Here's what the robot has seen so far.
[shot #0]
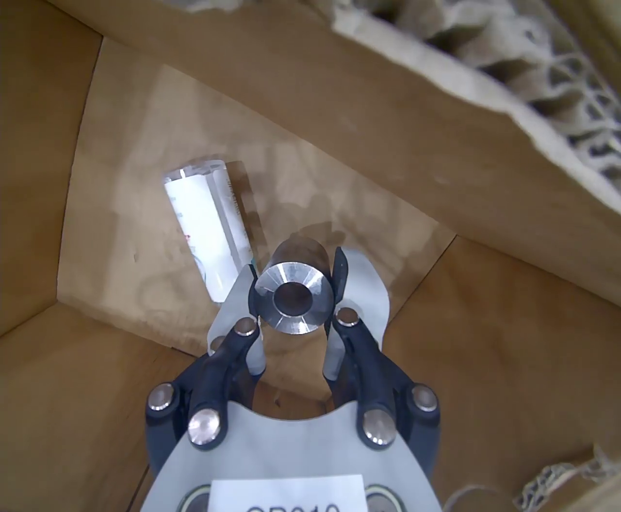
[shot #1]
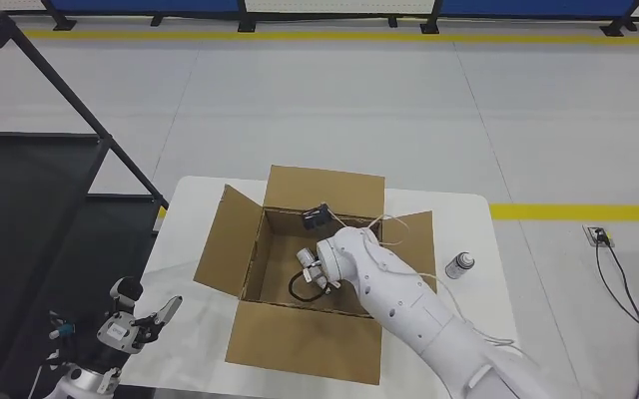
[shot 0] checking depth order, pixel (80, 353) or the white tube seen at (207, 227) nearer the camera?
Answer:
the white tube seen at (207, 227)
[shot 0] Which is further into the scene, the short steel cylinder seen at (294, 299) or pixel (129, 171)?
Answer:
pixel (129, 171)
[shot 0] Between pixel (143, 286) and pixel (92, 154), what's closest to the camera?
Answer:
pixel (92, 154)
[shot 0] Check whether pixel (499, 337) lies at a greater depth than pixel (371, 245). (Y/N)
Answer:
N
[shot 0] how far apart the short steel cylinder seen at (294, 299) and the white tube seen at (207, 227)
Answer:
7.8 cm
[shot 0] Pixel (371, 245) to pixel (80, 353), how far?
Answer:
25.0 cm
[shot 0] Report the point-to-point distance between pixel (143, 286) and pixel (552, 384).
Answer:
27.4 cm
